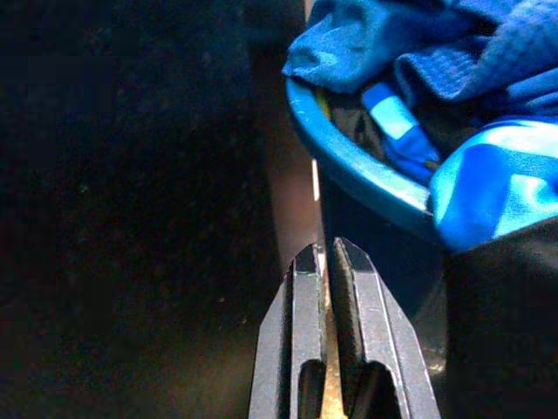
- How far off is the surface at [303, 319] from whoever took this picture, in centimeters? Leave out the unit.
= 7.6
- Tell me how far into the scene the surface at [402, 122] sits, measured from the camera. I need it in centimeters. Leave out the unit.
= 17.7
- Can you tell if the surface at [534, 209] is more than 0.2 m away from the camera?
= no
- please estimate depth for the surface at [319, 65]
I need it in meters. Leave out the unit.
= 0.200
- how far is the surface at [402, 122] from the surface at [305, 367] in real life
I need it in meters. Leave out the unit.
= 0.142
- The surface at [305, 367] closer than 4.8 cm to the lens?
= no
